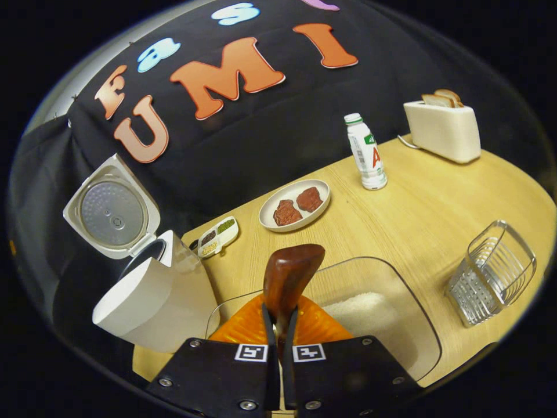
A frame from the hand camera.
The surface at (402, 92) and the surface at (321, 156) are 0.520 m apart.
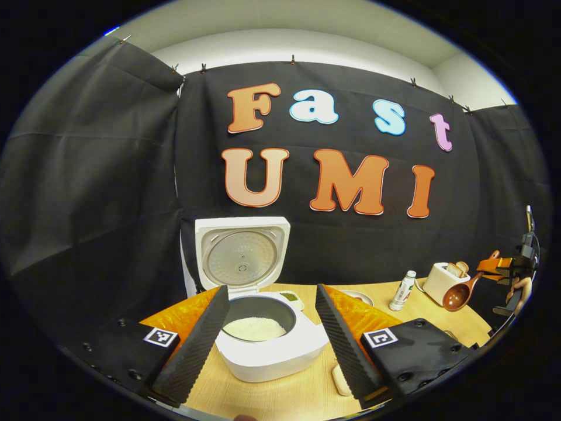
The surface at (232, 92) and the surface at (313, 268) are 1.085 m apart.
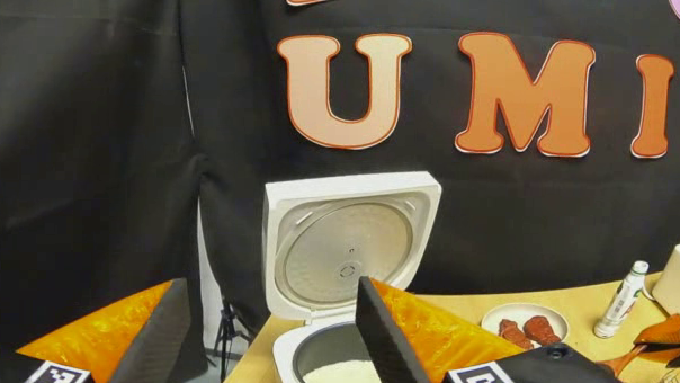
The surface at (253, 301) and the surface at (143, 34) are 0.973 m apart.
